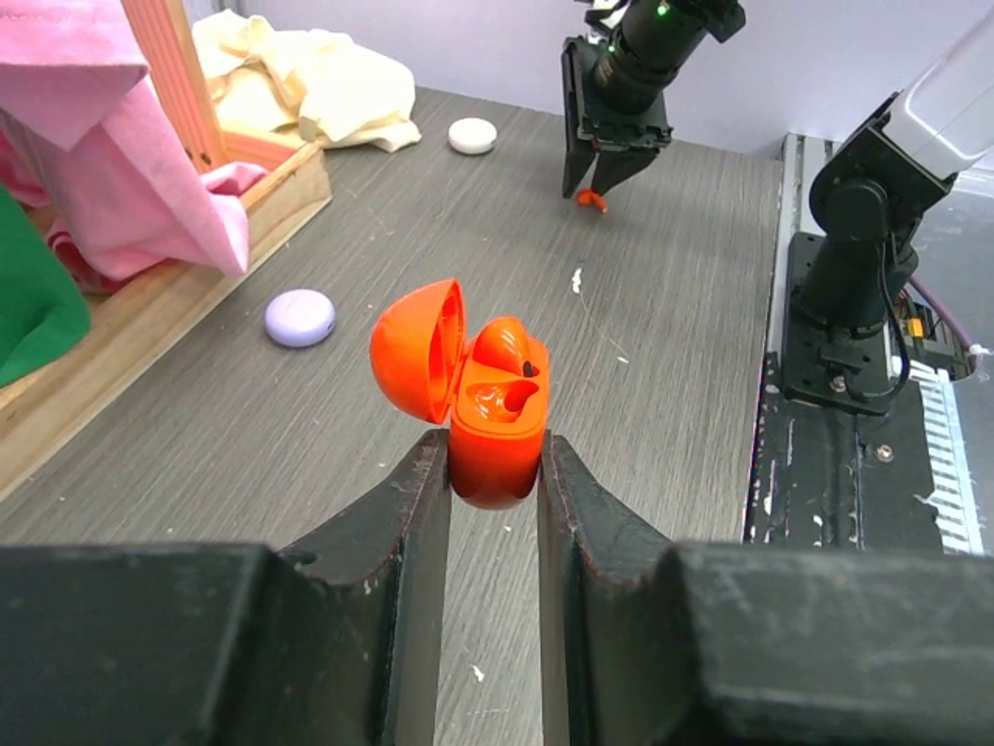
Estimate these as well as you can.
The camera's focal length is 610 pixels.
<question>If the lilac round disc tows the white round puck behind it, which way is the pair heading in the image, right or left?</question>
<answer>Left.</answer>
<question>If a scanner read this picture from top to bottom, which of the orange earbud at (x=503, y=345) or the white round puck would get scanned last?</question>
<answer>The orange earbud.</answer>
<question>Reading the image from its right edge, does the lilac round disc come later than the white round puck?</question>
<answer>Yes.</answer>
<question>If a cord tied at the lens exactly reached the lilac round disc, would it be too short for the orange earbud at (x=503, y=345)?</question>
<answer>No.</answer>
<question>Moving straight at a fixed speed, which of the white round puck or the orange earbud at (x=503, y=345) would take the camera fewer seconds to touch?</question>
<answer>The orange earbud.</answer>
